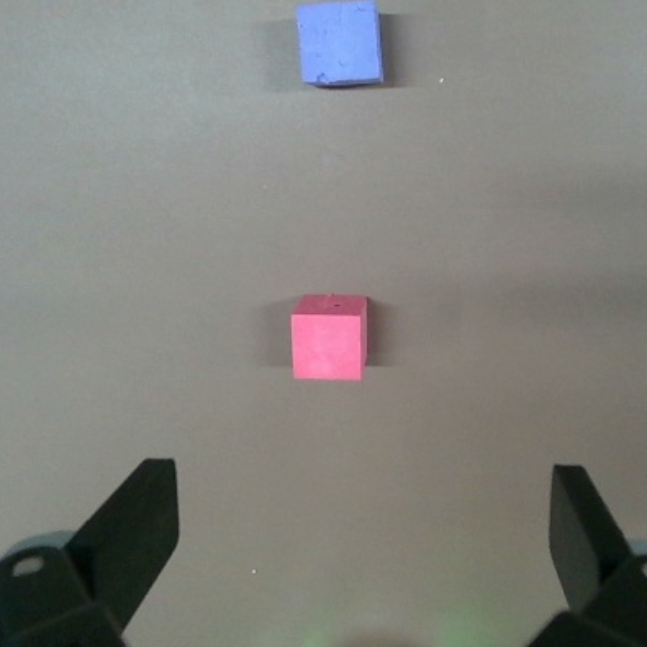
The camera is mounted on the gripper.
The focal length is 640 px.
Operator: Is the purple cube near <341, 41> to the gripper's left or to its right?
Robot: Left
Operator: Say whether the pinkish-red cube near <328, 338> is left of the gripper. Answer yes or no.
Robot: Yes
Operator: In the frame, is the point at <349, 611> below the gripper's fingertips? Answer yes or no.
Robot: Yes
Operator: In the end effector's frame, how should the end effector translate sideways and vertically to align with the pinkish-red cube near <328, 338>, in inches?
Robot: 2.2 inches to the left / 1.5 inches down
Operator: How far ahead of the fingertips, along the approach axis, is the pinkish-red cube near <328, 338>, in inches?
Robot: 14.9 inches
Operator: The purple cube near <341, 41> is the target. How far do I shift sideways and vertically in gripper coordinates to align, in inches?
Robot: 1.5 inches to the left / 8.0 inches up
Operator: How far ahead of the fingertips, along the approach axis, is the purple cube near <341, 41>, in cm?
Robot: 34.5 centimeters
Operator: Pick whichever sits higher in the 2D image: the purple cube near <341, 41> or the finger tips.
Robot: The purple cube near <341, 41>
